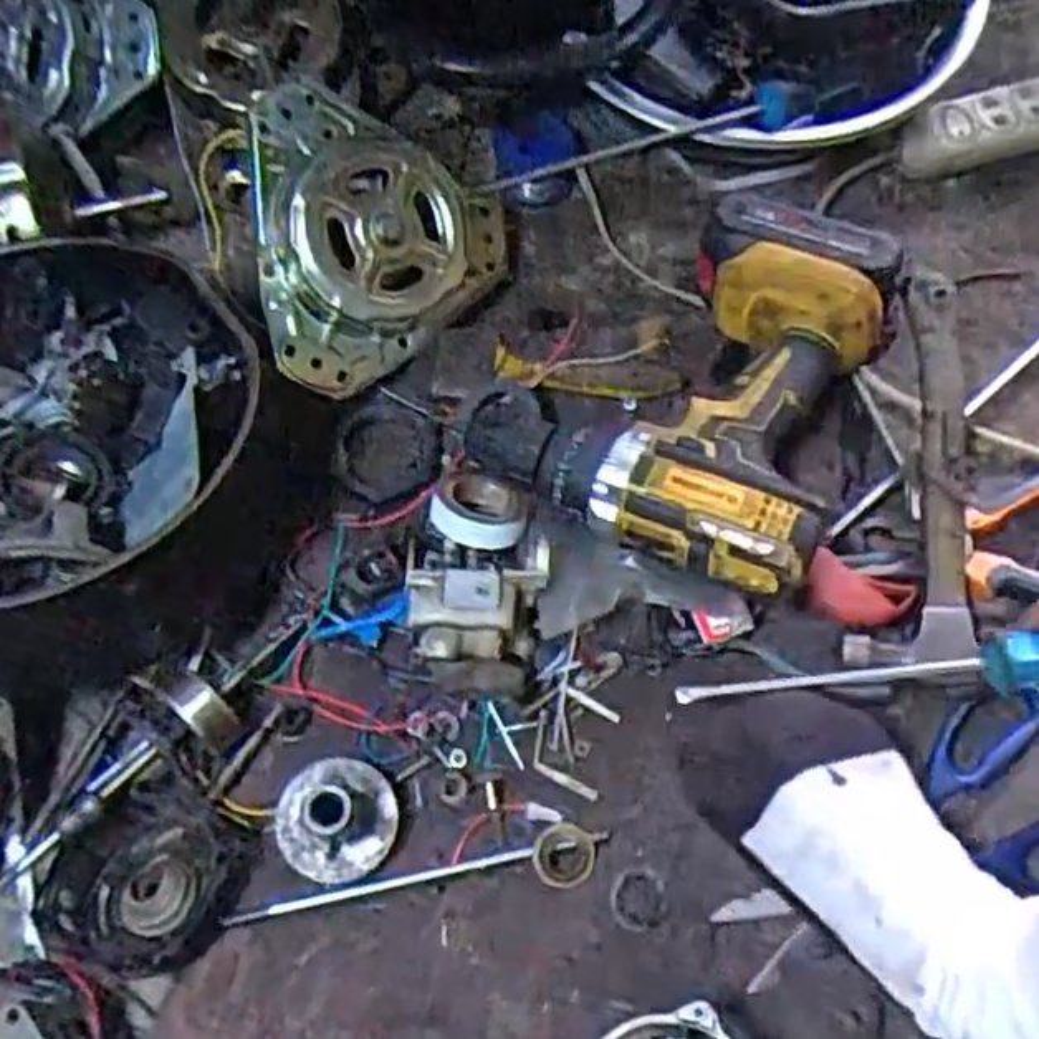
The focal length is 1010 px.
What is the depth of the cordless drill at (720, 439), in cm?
56.5
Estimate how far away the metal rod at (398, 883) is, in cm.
49.8
